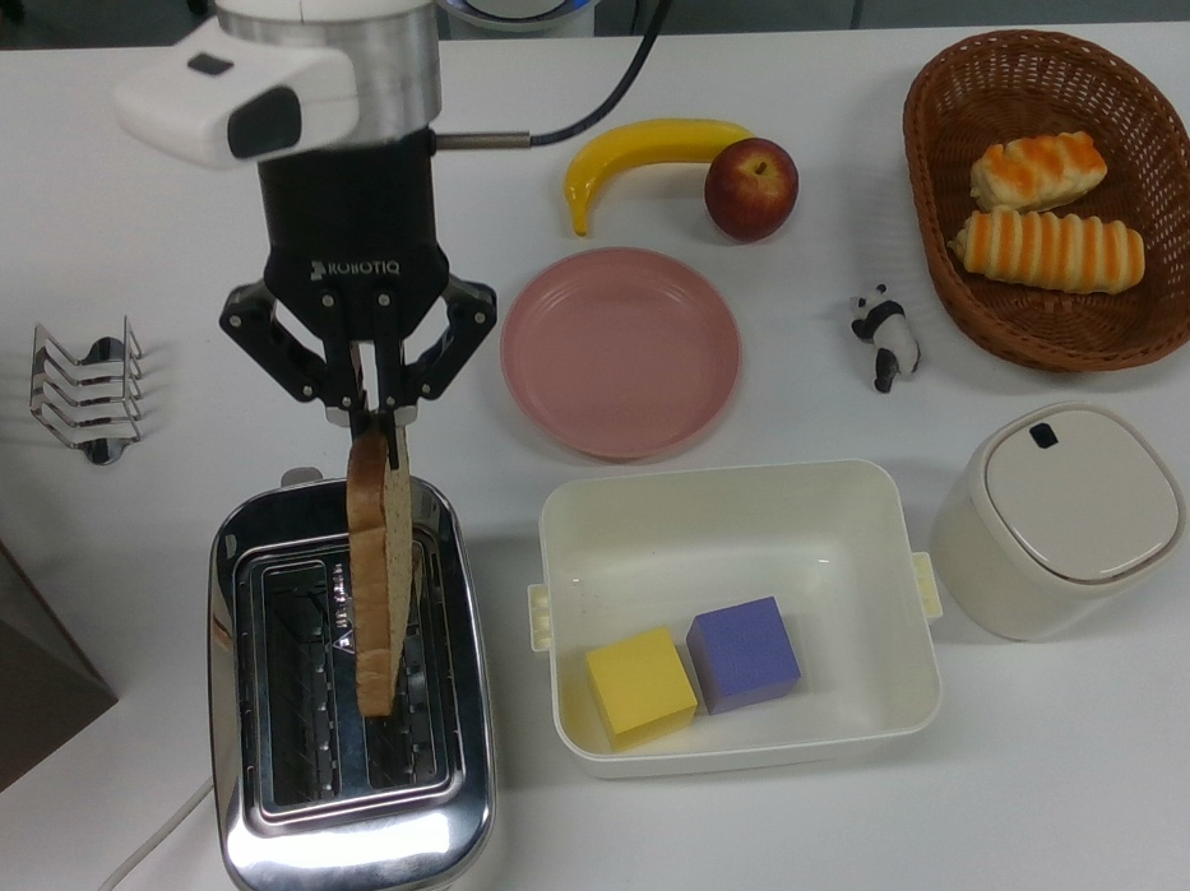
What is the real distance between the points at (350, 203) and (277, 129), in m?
0.052
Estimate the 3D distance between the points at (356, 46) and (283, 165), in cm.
6.3
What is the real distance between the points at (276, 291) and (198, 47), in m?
0.116
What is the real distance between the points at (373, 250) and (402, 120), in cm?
5.8
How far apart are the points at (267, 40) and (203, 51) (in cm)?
2.7
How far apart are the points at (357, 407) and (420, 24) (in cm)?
19.3
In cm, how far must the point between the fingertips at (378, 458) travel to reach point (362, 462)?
1.4
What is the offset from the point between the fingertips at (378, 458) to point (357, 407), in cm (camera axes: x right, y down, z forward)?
-0.5, -2.5, -2.7
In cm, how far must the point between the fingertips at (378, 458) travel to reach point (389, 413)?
3.7
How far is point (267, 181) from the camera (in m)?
0.484
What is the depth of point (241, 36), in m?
0.439
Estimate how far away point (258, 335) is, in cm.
53.4
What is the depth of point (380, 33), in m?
0.437
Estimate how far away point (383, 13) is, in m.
0.436
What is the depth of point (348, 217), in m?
0.479
